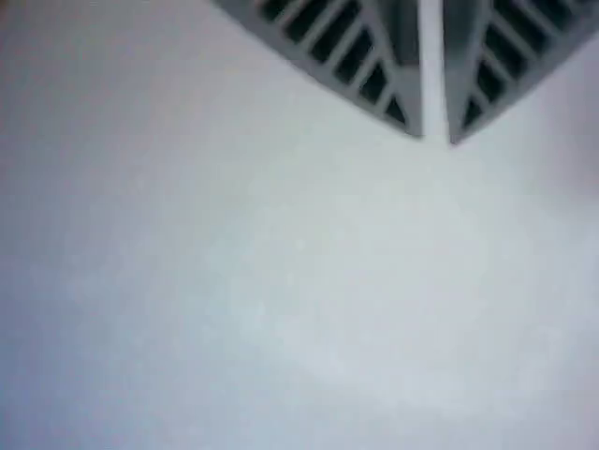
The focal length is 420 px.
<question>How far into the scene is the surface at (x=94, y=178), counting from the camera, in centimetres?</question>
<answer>The surface at (x=94, y=178) sits about 14.6 centimetres away.</answer>
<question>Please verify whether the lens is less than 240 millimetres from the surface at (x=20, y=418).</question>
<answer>Yes</answer>
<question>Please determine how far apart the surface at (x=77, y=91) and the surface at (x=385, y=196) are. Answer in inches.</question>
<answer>Best guess: 4.7 inches.</answer>
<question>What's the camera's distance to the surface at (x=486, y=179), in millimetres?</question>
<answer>Roughly 192 millimetres.</answer>
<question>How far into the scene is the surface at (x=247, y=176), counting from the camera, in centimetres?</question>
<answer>Looks like 16.0 centimetres.</answer>
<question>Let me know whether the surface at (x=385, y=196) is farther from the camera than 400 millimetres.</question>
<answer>No</answer>
